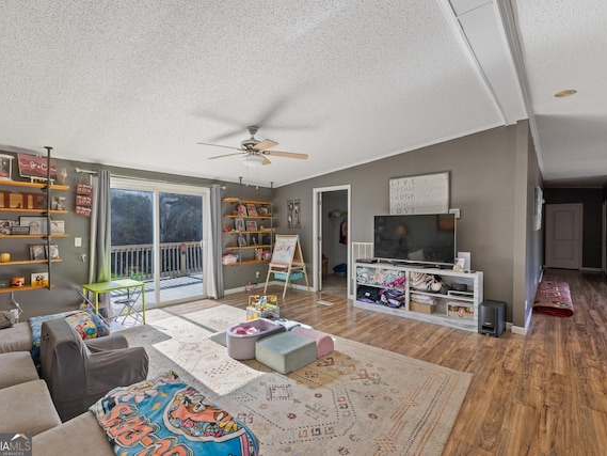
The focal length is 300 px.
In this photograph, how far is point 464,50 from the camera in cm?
233

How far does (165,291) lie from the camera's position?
19.1 feet

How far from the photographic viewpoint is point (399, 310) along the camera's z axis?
4546mm

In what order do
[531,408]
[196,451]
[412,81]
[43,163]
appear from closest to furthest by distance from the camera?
[196,451] → [531,408] → [412,81] → [43,163]

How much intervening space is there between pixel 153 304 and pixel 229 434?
4.51 m

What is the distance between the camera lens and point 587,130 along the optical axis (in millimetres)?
4001

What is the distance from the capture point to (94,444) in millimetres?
1204

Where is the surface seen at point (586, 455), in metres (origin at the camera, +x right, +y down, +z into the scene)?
(1.66, 1.33, 1.78)

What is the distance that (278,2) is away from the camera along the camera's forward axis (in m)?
1.73

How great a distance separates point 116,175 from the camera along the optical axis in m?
4.62

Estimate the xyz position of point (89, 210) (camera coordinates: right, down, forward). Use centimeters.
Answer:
(-300, -24, 428)

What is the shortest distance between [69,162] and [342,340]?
4.34m

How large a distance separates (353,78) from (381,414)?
2.67 meters

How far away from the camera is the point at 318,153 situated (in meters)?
4.76

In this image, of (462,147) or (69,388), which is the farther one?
(462,147)

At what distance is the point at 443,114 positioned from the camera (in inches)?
141

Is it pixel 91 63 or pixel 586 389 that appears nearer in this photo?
pixel 91 63

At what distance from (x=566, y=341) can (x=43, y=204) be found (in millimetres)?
6612

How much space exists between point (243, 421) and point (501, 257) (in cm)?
371

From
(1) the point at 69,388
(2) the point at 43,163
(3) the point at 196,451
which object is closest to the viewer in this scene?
(3) the point at 196,451

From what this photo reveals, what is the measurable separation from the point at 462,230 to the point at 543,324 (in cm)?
165

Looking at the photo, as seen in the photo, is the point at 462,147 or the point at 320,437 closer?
the point at 320,437

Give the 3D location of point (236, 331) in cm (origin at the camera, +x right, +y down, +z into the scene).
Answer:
(-72, 112, 330)
